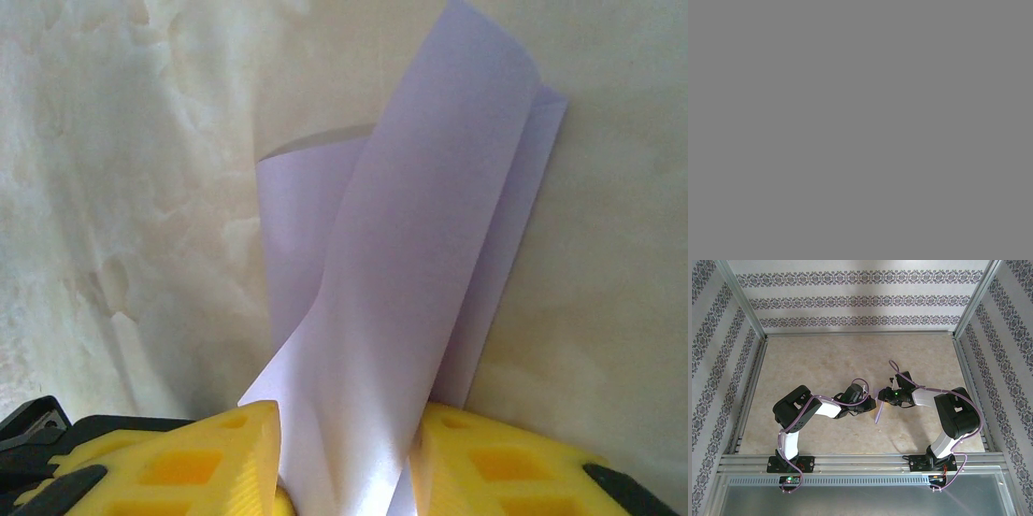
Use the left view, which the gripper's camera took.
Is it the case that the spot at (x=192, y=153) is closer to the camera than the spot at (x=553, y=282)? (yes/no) No
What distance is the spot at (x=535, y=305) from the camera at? Close to 0.074 m.
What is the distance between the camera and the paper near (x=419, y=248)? The camera is 0.085 m from the paper near (x=419, y=248).
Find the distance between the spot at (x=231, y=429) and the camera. 0.076 m.
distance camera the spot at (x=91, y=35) About 0.159 m.
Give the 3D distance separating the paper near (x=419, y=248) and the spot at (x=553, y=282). It comes to 0.025 m.
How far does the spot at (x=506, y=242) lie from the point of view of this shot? About 0.075 m from the camera.
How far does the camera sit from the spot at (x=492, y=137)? I'd estimate 0.074 m.
